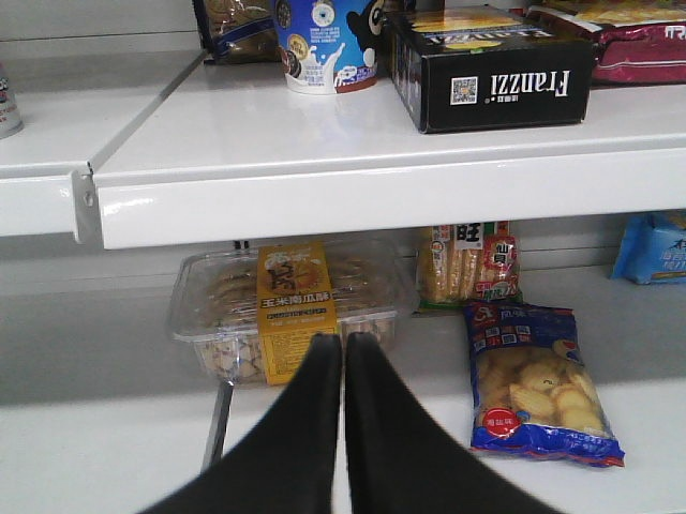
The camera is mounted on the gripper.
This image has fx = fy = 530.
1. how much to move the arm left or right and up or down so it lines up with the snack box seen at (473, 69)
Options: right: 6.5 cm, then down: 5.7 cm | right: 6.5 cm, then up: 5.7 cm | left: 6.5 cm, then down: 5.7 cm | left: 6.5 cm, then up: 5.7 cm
right: 6.5 cm, then up: 5.7 cm
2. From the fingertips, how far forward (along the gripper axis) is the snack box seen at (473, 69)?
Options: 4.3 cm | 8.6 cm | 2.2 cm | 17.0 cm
17.0 cm
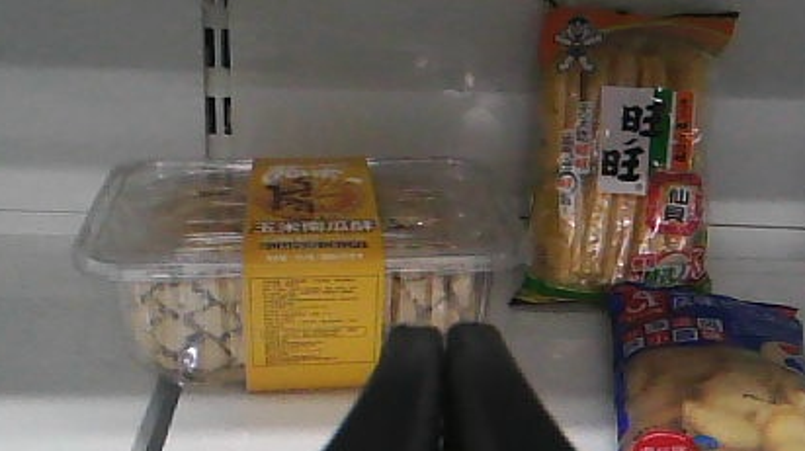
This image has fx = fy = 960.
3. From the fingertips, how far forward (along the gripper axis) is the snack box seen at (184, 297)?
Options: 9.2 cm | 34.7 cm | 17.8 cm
34.7 cm
